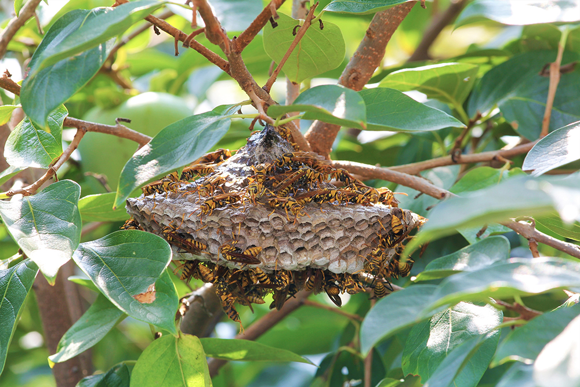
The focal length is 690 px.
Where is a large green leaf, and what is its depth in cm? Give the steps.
Position in the image: (174, 149)
Opposite edges: (115, 199), (236, 106)
Apparent size = √((236 - 115)² + (199 - 106)²) = 153 px
True size ≈ 6.4 cm
Distance from the camera = focal length · true size / apparent size = 690 · 6.4 / 153 = 28.9 cm
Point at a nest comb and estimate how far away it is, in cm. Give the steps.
Position in the image: (266, 225)
Opposite edges: (127, 202), (421, 223)
Apparent size = √((421 - 127)² + (223 - 202)²) = 295 px
True size ≈ 14.8 cm
Distance from the camera = focal length · true size / apparent size = 690 · 14.8 / 295 = 34.6 cm
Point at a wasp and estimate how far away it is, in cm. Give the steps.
Position in the image: (240, 254)
Opposite edges: (219, 250), (261, 261)
Apparent size = √((261 - 219)² + (261 - 250)²) = 43 px
True size ≈ 2.1 cm
Distance from the camera = focal length · true size / apparent size = 690 · 2.1 / 43 = 33.7 cm
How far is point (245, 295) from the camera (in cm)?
35.4
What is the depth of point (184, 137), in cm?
29.2
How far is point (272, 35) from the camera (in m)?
0.341
